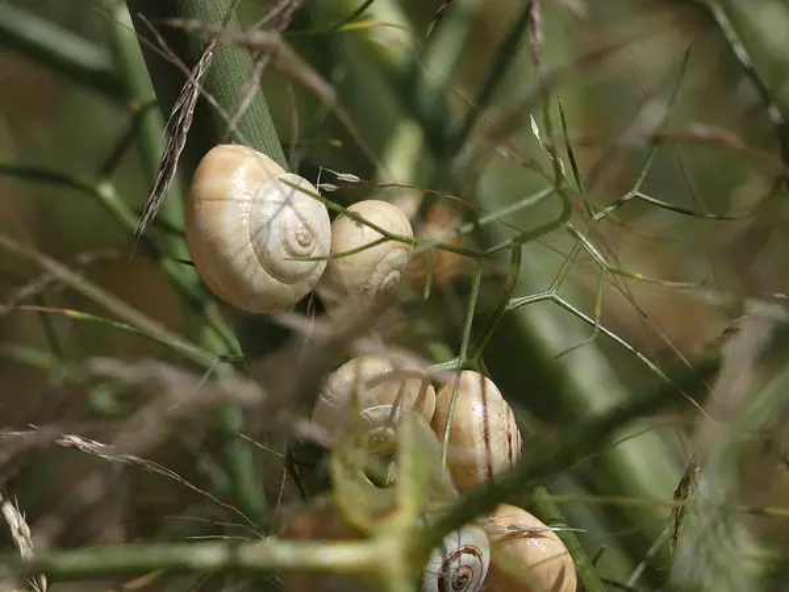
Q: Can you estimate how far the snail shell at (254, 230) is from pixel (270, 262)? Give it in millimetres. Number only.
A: 4
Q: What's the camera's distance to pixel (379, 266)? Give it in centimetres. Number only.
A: 14
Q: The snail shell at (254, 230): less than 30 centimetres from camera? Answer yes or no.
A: yes
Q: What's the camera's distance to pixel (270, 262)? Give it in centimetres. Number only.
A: 14
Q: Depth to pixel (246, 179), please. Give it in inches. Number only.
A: 5
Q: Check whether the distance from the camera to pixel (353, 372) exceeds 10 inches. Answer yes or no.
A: no
